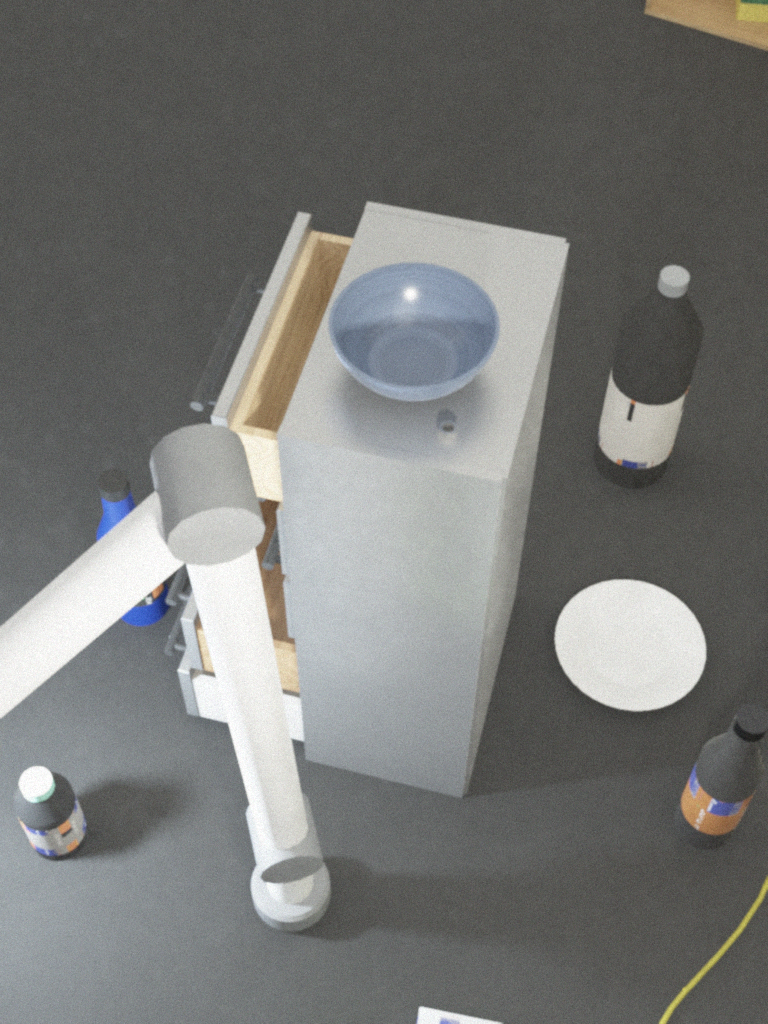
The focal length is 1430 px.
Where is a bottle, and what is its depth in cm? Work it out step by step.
Pixel: (649, 383)
Edges: (612, 367), (688, 386)
Size in pixels = sqrt((688 - 612)**2 + (386 - 367)**2) = 78 px
Physical size ~ 8.4 cm
Depth = focal length * physical size / size in pixels = 1430 * 8.4 / 78 = 154.0 cm
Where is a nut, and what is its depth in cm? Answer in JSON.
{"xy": [448, 426], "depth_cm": 104.9}
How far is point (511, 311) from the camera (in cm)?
111.9
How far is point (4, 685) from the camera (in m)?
0.894
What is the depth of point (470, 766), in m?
1.430
